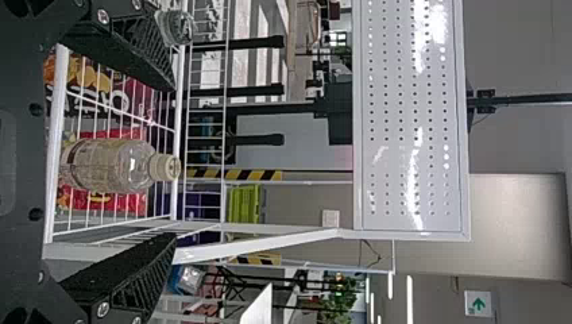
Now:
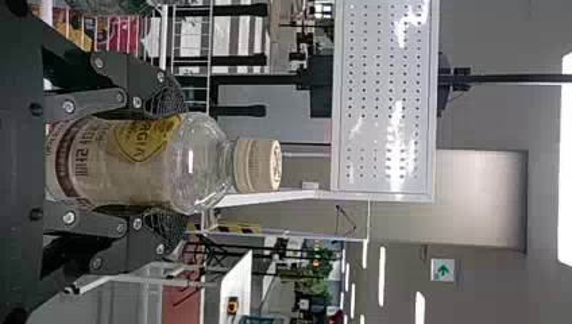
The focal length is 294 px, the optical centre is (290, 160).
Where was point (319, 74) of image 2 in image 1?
[335, 102]
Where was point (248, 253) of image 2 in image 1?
[268, 286]
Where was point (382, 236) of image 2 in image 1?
[409, 268]
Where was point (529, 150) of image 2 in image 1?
[566, 172]
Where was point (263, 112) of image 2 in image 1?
[281, 141]
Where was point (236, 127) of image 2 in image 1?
[255, 156]
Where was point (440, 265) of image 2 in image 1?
[475, 298]
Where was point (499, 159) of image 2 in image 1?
[533, 183]
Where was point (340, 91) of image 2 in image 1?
[361, 121]
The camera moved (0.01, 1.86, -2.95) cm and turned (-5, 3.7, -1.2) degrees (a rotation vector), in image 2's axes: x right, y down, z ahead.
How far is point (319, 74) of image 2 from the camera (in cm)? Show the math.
Match in image 1: (335, 102)
Lens distortion: small
Without the rotation = (335, 102) rotated by (5, -3.7, 1.2) degrees = (318, 76)
Disparity in y = 76 − 74 = 2 px, too small to triangulate
Depth by eye ≈ 146.1 cm
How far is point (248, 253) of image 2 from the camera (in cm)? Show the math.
Match in image 1: (268, 286)
Lens distortion: small
Without the rotation = (268, 286) rotated by (5, -3.7, 1.2) degrees = (247, 257)
Disparity in y = 257 − 253 = 4 px, too small to triangulate
Depth by eye ≈ 181.9 cm
